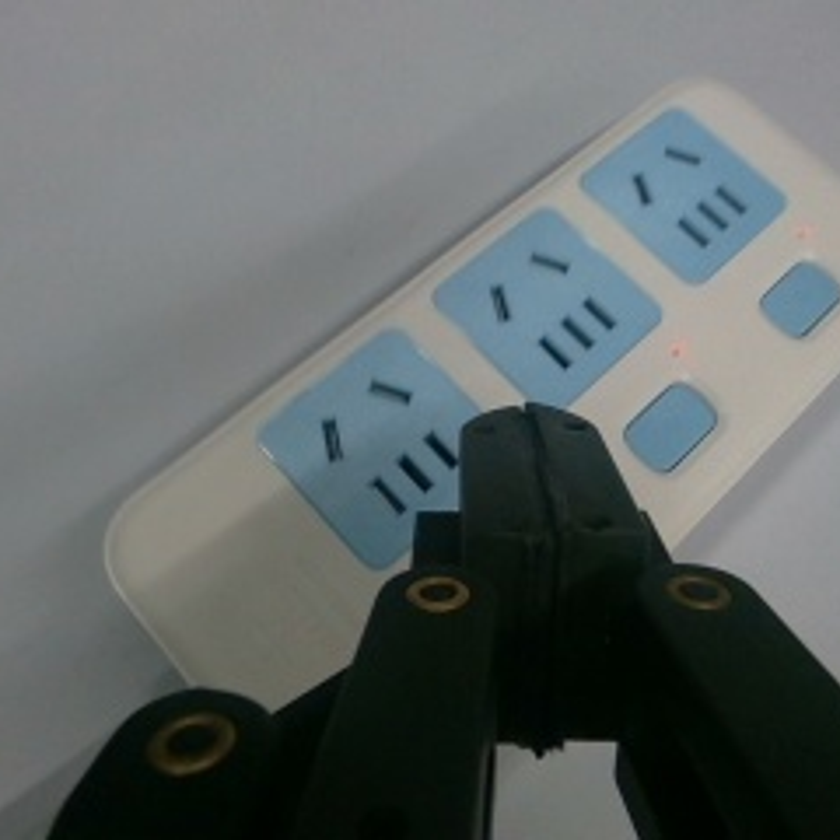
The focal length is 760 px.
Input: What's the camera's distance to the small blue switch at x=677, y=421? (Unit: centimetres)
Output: Maybe 14.2 cm.
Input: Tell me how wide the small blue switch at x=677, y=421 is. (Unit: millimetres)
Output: 12 mm, roughly.
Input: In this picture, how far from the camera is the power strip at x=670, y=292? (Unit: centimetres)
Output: The depth is 15.1 cm.
